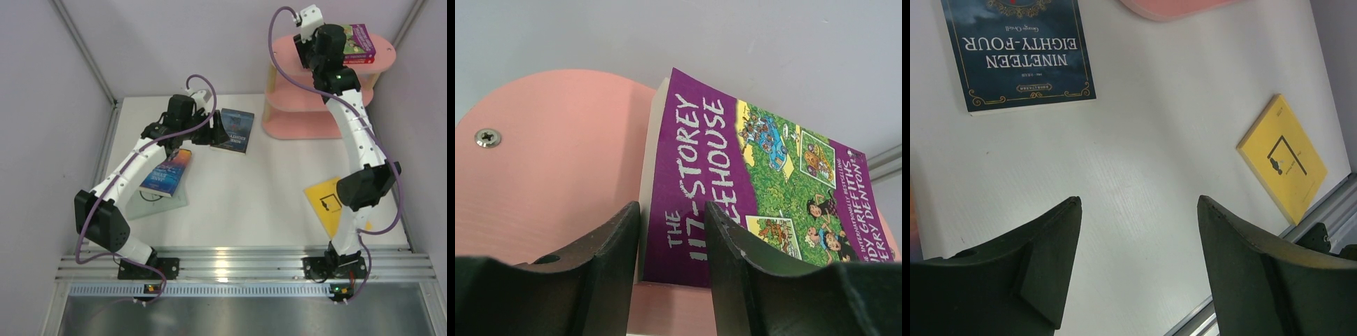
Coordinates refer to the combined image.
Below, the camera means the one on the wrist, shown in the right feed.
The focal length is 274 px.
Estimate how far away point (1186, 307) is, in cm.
43.8
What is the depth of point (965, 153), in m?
0.299
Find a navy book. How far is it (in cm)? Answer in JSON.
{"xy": [1018, 53], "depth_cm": 30.5}
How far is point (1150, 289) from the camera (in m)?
0.407
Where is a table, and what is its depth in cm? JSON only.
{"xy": [1139, 105], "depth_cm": 39.4}
